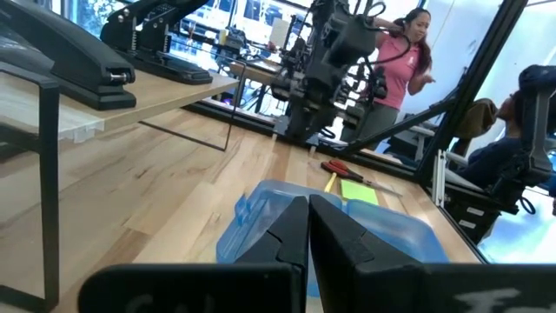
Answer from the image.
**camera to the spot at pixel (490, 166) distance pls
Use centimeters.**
83.0

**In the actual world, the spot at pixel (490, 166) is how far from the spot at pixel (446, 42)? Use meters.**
3.127

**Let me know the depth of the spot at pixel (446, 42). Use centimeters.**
328.9

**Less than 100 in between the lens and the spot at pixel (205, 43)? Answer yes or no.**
No

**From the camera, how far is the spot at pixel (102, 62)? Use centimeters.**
22.0

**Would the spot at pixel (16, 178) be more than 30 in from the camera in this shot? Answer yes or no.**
No

